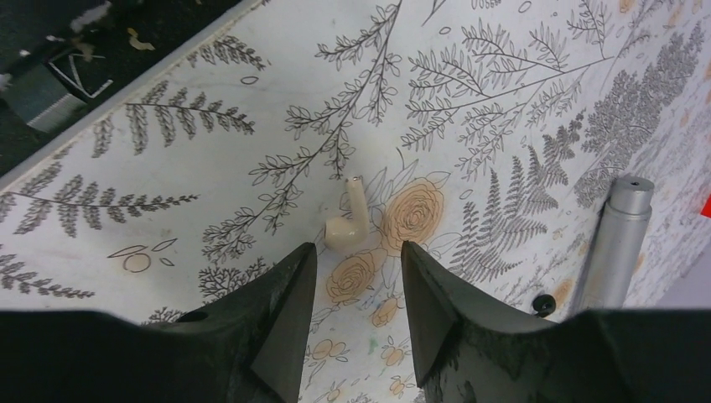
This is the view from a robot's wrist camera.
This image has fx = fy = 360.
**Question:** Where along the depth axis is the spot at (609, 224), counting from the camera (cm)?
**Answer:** 29.7 centimeters

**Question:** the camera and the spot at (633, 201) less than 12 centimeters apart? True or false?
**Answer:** False

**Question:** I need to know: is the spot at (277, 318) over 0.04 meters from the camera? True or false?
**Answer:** True

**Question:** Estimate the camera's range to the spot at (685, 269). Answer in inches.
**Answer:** 24.5 inches

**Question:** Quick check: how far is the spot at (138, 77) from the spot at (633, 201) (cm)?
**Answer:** 32.8 centimeters

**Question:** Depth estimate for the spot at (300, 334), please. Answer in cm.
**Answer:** 11.4 centimeters

